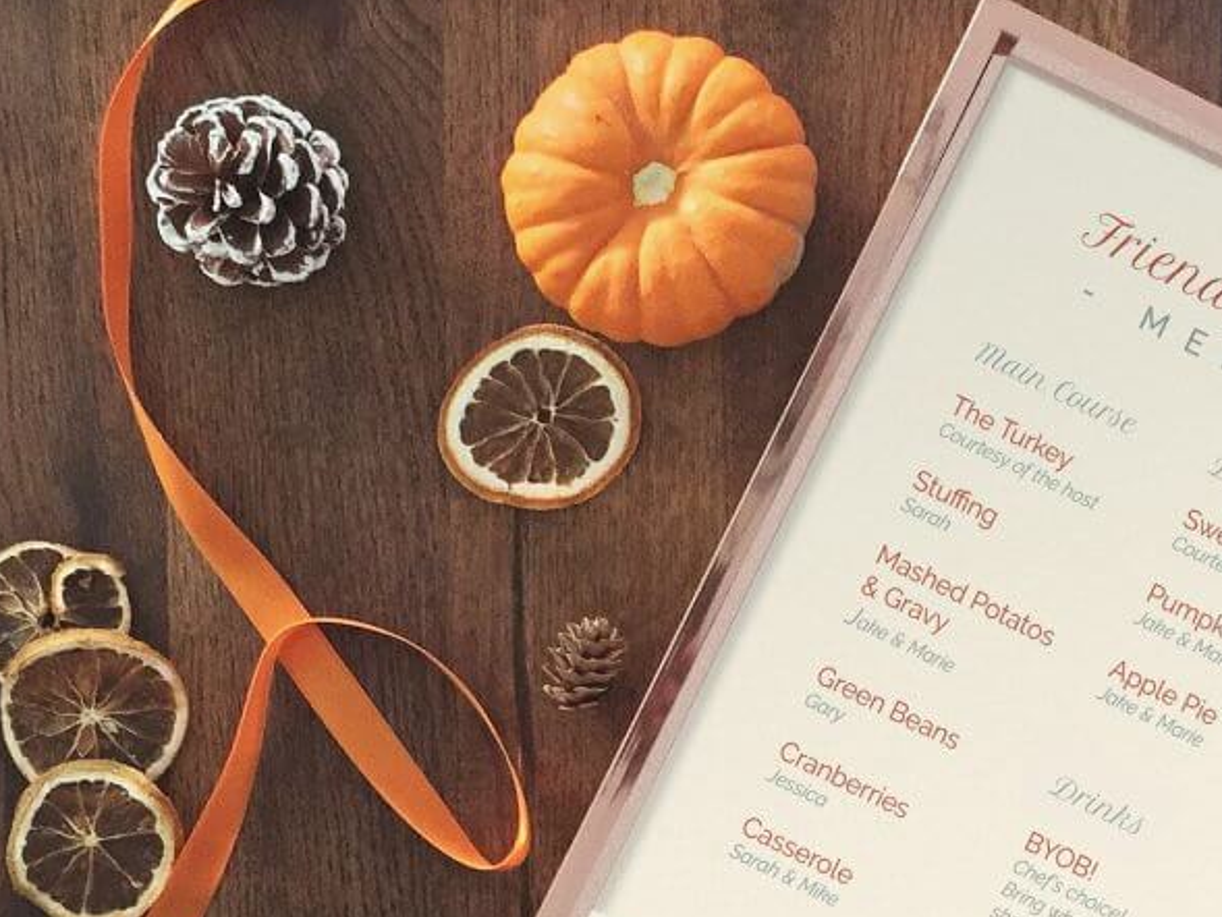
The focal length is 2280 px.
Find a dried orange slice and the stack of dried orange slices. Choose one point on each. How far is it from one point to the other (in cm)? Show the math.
Dried orange slice: at (540, 420), depth ~ 55.0 cm
Stack of dried orange slices: at (77, 729), depth ~ 55.6 cm
Gap in the image plane ~ 13.6 cm
Depth gap = 55.6 - 55.0 = 0.6 cm
Distance = sqrt(gap in the image plane**2 + depth gap**2) = sqrt(13.6**2 + 0.6**2) = 13.6 cm
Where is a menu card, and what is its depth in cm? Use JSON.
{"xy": [1086, 625], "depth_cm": 53.4}
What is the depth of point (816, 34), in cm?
55.2
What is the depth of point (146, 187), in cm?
55.3
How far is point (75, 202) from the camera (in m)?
0.56
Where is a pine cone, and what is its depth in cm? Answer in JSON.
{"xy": [250, 191], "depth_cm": 53.6}
